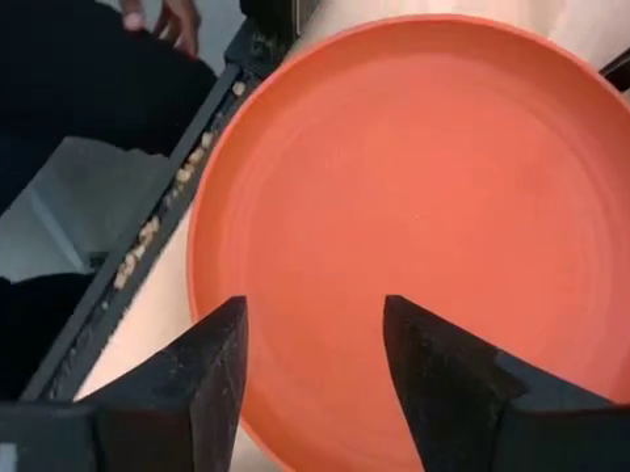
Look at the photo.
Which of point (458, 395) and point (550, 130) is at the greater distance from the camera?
Point (550, 130).
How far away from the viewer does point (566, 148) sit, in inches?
7.3 inches.
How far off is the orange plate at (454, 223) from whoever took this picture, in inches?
7.3 inches.
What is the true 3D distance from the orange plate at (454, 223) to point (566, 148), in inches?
2.2 inches.
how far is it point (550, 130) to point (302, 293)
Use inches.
4.9 inches.
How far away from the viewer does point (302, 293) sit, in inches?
6.9 inches.
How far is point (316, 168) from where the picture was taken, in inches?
7.0 inches.
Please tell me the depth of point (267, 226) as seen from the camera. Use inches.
6.8 inches.
